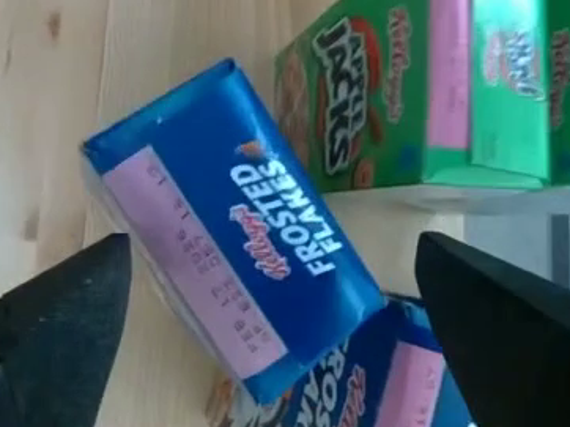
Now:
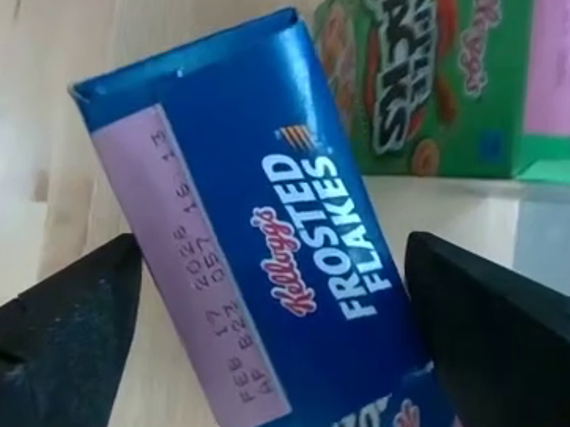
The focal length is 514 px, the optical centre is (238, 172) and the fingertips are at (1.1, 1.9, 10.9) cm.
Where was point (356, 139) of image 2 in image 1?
[312, 163]
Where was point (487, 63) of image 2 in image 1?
[402, 96]
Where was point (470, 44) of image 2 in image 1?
[390, 83]
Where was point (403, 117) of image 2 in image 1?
[347, 142]
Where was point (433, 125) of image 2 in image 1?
[368, 146]
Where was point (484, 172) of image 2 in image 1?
[404, 180]
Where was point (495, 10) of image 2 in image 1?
[405, 56]
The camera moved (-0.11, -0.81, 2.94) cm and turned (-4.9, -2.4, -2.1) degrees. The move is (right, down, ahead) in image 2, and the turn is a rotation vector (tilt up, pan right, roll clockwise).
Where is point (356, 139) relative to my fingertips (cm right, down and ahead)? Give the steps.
Match in image 1: (312, 163)
Lens distortion: small
Without the rotation = (312, 163) rotated by (4.9, 2.4, 2.1) degrees = (336, 122)
Shift in x = 336 − 356 = -20 px
Pixels from centre = 336 − 238 = 98 px
Depth = (focal length × move right − pixels from centre × move ahead) ÷ shift = (514 × (-0.11) − 98 × 2.94) ÷ (-20) = (-56.54 − 288.12) ÷ (-20) = -344.66 ÷ (-20) = 17.2 cm
Right of the camera = (x − centre x) × depth ÷ focal length = (356 − 238) × 17.2 ÷ 514 = 3.9 cm
Down from the camera = (y − centre y) × depth ÷ focal length = (139 − 172) × 17.2 ÷ 514 = -1.1 cm
From the fingertips = (right, down, depth) − fingertips = (3.9, -1.1, 17.2) − (1.1, 1.9, 10.9) = (2.8, -3.0, 6.3) cm
Is that point where the fingertips would close? no
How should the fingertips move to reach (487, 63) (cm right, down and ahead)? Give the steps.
Match in image 1: (402, 96)
Lens distortion: small
Without the rotation = (402, 96) rotated by (4.9, 2.4, 2.1) degrees = (433, 56)
Shift in x = 433 − 487 = -54 px
Pixels from centre = 433 − 238 = 195 px
Depth = (focal length × move right − pixels from centre × move ahead) ÷ shift = (514 × (-0.11) − 195 × 2.94) ÷ (-54) = (-56.54 − 573.3) ÷ (-54) = -629.84 ÷ (-54) = 11.7 cm
Right of the camera = (x − centre x) × depth ÷ focal length = (487 − 238) × 11.7 ÷ 514 = 5.7 cm
Down from the camera = (y − centre y) × depth ÷ focal length = (63 − 172) × 11.7 ÷ 514 = -2.5 cm
From the fingertips = (right, down, depth) − fingertips = (5.7, -2.5, 11.7) − (1.1, 1.9, 10.9) = (4.6, -4.4, 0.8) cm
Is that point where the fingertips would close? no
